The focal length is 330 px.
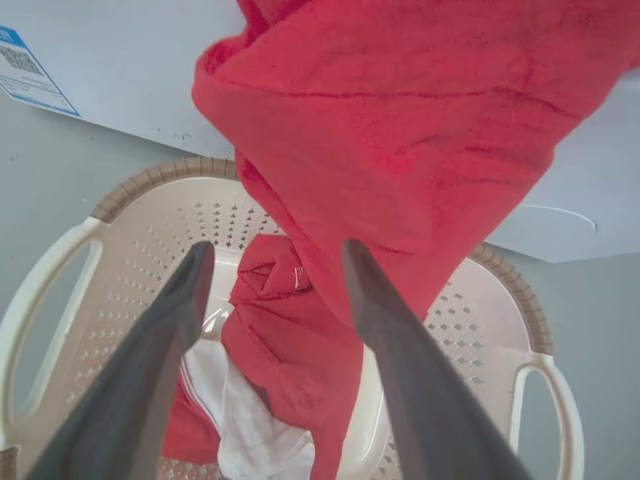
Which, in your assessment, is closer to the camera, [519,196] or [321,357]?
[519,196]

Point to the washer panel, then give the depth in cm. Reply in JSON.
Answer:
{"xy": [127, 73], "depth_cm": 22.4}

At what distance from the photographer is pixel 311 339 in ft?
0.936

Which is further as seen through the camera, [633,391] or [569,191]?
[633,391]

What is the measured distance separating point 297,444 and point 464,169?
0.763ft

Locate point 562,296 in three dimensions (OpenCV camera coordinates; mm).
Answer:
(303, 71, 439)

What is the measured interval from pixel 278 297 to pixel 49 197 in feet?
0.834

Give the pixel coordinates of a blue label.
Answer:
[1,61]

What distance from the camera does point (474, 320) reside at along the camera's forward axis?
274 mm

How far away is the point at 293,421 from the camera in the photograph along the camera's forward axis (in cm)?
26.5

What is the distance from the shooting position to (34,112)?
12.31 inches

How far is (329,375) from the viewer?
0.937 feet

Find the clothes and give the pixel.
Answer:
(394, 133)

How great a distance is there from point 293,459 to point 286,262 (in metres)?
0.152

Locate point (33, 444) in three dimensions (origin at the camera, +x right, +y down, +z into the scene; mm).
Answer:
(-139, 101, 143)

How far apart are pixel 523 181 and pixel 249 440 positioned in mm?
245

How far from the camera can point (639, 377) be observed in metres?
0.441

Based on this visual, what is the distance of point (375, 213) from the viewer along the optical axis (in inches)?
6.10

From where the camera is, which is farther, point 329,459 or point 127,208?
point 329,459

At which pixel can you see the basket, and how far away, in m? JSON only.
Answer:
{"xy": [160, 181], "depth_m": 0.190}

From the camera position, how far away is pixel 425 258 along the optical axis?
0.176 metres
